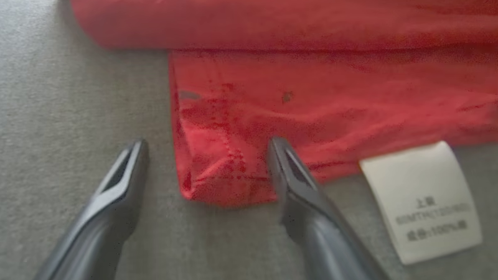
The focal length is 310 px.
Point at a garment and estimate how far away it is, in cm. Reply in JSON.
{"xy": [305, 9], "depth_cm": 12.6}
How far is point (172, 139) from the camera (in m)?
0.110
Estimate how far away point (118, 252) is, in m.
0.075
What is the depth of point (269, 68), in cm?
12.3
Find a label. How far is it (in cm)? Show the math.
Position in the image: (420, 201)
Edges: (406, 150), (441, 256)
Apparent span = sqrt((441 - 406)^2 + (256 - 150)^2) = 112 px
Real span: about 3.1 cm
Distance from the camera = focal length * real span / apparent span = 310 * 3.1 / 112 = 8.6 cm
